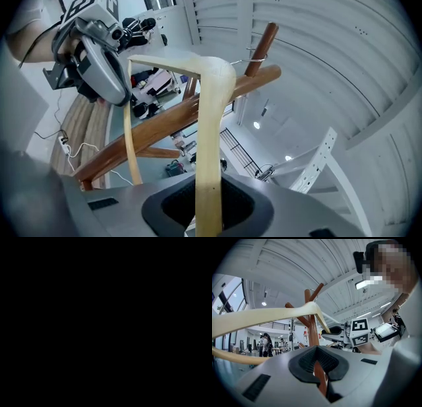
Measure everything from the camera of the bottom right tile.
- So how far away from us is the pole @ (312, 327) in this picture?
- The pole @ (312, 327) sits about 15.7 cm away.
- the depth at pixel (314, 332)?
- 15.5 cm or so.
- Camera distance of pixel (328, 308)?
- Roughly 250.4 cm from the viewpoint.
- Find which of pixel (307, 297) and pixel (345, 334) lies farther from the camera.
- Pixel (307, 297) is the farther one.
- What depth would a depth sensor at the camera report for pixel (276, 326)?
- Its depth is about 391.1 cm.
- Estimate how far from the lens pixel (330, 302) is.
- That's 207.1 cm.
- How far off is pixel (344, 309) from whoever took this picture?
- Its depth is about 278.2 cm.
- In three-dimensional space, how far apart are the pole @ (312, 327) and pixel (276, 326)?
- It's about 536.9 cm.
